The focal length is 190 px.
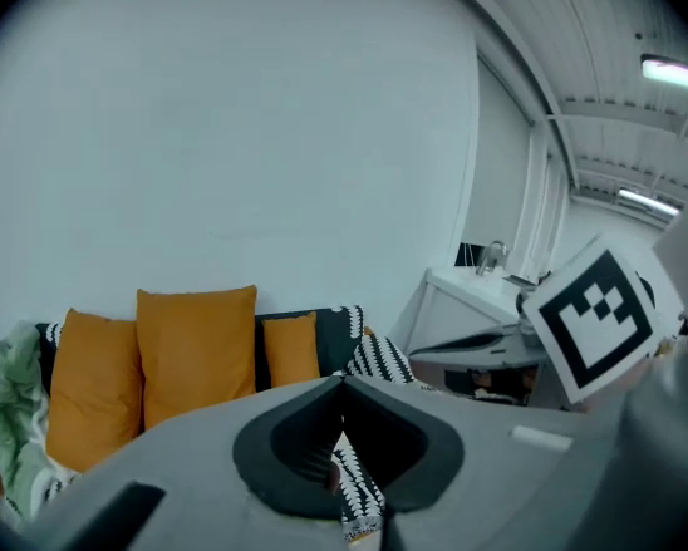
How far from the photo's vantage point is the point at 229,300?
497 millimetres

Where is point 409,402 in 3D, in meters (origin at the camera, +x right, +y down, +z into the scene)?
(0.029, 0.056, 0.071)

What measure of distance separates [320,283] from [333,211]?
27.2 cm

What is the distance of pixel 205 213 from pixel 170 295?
0.264 m

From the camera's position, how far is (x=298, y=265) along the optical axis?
2.196 ft

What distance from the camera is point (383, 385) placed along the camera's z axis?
88 millimetres

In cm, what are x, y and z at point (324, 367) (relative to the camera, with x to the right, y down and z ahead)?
(-7.9, 37.3, 71.9)

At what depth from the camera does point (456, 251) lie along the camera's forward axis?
1043mm

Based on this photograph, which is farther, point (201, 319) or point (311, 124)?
point (311, 124)

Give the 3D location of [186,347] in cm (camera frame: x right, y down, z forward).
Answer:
(-40.8, 18.1, 38.6)

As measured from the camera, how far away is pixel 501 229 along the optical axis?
153.4cm

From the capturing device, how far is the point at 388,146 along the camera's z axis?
0.660 meters

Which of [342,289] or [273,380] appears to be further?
[342,289]

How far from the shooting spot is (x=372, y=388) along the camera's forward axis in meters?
0.085

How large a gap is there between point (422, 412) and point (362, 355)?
733mm

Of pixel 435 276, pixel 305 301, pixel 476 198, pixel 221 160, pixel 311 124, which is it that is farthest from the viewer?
pixel 476 198

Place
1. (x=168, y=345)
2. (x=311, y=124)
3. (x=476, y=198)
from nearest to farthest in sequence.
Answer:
(x=168, y=345), (x=311, y=124), (x=476, y=198)

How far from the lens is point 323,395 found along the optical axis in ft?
0.267

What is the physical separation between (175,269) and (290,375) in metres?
0.500

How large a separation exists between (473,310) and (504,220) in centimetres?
144.2

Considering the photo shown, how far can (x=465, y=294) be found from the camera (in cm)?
78.4

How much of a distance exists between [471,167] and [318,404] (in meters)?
1.278

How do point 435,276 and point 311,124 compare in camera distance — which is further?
point 435,276
